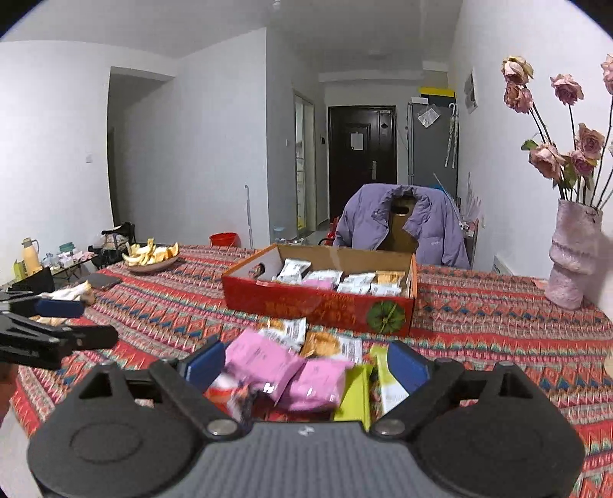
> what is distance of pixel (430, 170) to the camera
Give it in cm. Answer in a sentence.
Pixel (430, 170) appears at a camera distance of 268.9 centimetres.
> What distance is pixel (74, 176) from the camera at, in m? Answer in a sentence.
In camera coordinates, pixel (74, 176) has a depth of 1.889 metres.
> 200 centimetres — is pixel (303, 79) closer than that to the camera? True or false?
false
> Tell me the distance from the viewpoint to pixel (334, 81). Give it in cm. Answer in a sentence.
In camera coordinates, pixel (334, 81) has a depth of 391.1 centimetres.
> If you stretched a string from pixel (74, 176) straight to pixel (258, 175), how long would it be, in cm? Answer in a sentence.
The distance separating pixel (74, 176) and pixel (258, 175) is roughly 195.4 centimetres.
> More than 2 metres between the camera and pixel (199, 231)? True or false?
true
